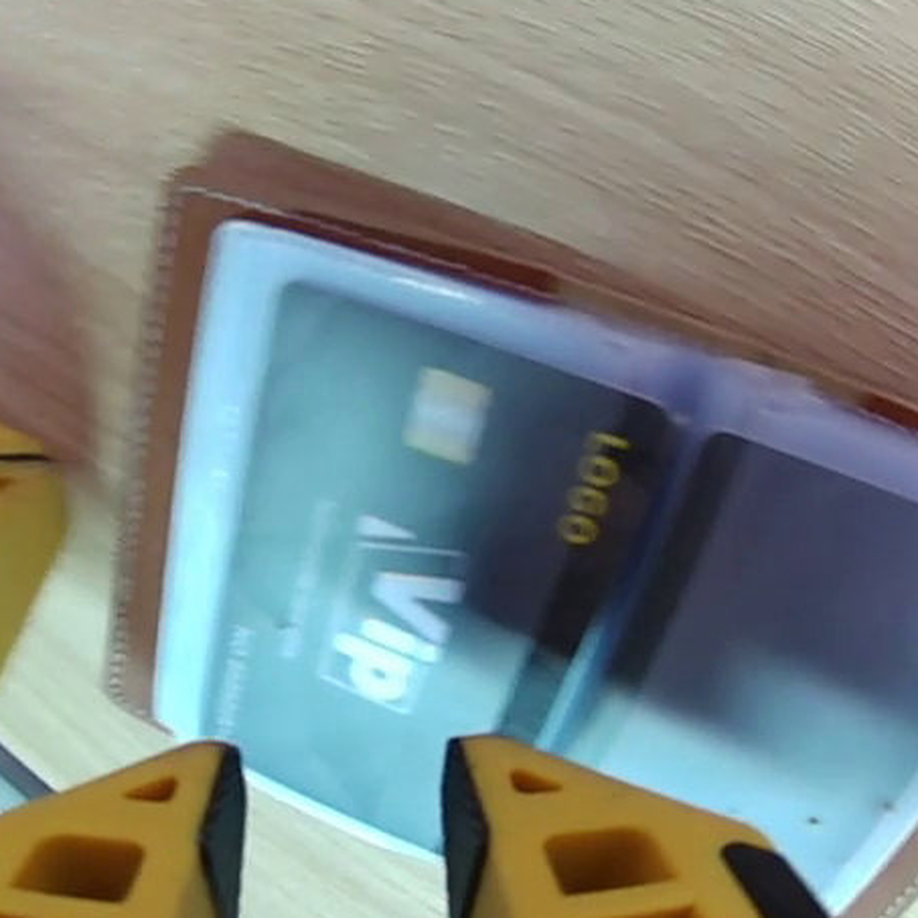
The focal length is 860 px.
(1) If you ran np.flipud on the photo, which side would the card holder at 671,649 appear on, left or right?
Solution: right
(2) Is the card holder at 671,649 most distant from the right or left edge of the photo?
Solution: left
